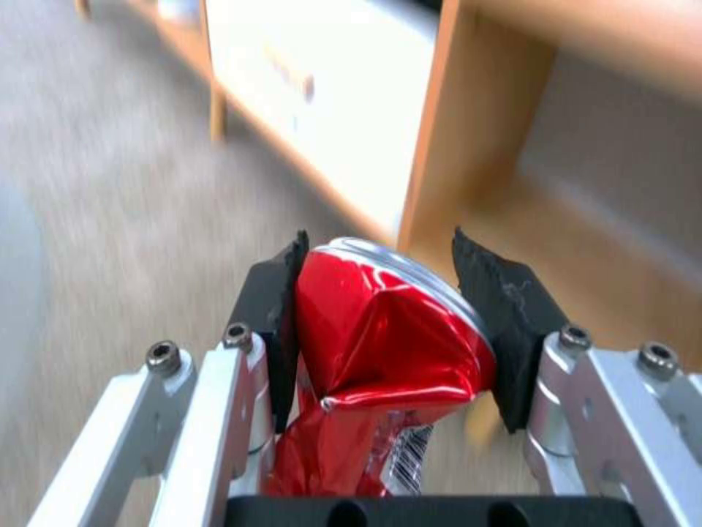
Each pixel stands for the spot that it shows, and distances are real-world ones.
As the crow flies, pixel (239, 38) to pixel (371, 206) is 33.0 centimetres.
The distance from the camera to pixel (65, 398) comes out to 45.0 centimetres.
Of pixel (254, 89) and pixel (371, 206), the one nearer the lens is pixel (371, 206).
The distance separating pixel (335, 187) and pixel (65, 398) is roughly 39.9 centimetres.
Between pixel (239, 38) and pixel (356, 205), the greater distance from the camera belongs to pixel (239, 38).
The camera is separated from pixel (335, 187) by 49.5 centimetres.
